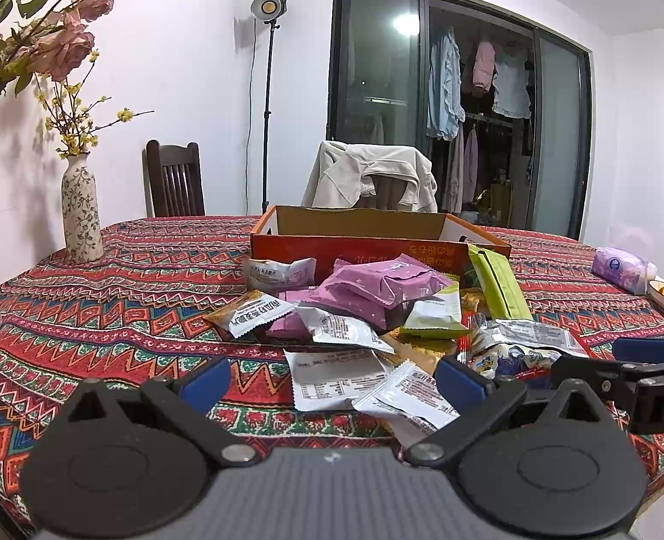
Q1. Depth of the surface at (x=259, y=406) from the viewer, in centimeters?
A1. 20.0 centimeters.

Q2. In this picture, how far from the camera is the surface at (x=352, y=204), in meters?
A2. 1.323 meters.

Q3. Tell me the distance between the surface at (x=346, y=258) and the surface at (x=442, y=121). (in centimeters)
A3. 259.7 centimeters.

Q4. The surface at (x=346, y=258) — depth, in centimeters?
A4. 36.2 centimeters.

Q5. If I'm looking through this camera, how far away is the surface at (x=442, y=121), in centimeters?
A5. 243.9 centimeters.

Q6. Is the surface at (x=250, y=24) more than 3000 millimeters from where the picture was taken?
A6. No.

